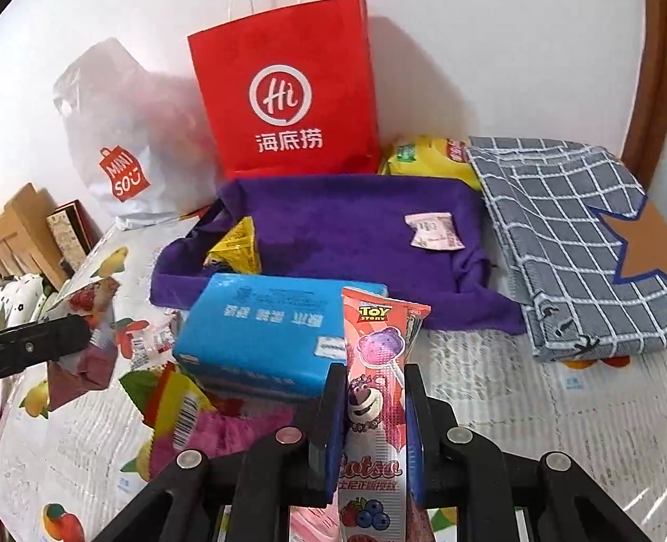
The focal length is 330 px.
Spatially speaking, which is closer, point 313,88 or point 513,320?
point 513,320

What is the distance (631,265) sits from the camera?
0.803 ft

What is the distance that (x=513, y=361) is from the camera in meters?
0.228

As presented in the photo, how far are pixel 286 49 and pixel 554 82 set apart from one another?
1.298ft

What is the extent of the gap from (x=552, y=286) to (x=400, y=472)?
223mm

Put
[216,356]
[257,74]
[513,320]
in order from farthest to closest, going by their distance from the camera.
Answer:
[257,74]
[513,320]
[216,356]

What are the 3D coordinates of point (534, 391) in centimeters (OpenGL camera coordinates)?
(15.4, -9.3, -20.4)

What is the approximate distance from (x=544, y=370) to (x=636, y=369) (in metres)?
0.103

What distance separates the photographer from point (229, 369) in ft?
0.691

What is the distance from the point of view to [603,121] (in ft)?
1.198

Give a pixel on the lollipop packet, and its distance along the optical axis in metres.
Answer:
[378, 396], 0.098 metres

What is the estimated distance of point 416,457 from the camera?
0.230 feet

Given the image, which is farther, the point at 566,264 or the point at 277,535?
the point at 566,264

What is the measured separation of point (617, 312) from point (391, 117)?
16.24 inches

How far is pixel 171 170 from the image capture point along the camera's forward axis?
0.426 m

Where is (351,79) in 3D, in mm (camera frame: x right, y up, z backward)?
(14, 222, -330)

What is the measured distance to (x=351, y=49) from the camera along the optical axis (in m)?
0.303

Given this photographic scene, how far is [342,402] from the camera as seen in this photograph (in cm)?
9.3
